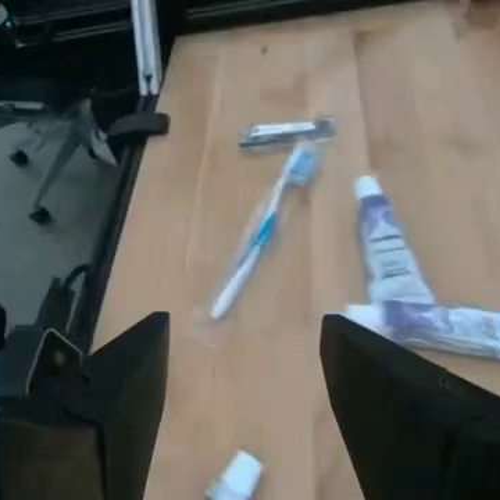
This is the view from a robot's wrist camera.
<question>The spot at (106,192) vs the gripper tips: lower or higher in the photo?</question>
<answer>higher</answer>
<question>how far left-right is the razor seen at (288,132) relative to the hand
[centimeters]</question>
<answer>right 5.5 cm</answer>
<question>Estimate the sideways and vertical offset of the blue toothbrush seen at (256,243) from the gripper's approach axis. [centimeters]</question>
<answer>right 2.1 cm, down 5.3 cm</answer>
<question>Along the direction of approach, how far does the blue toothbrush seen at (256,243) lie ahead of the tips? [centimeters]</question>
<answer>21.1 cm</answer>
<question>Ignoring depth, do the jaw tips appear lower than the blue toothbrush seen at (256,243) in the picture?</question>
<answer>yes</answer>
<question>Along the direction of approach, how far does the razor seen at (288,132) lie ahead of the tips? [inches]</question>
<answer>11.8 in</answer>
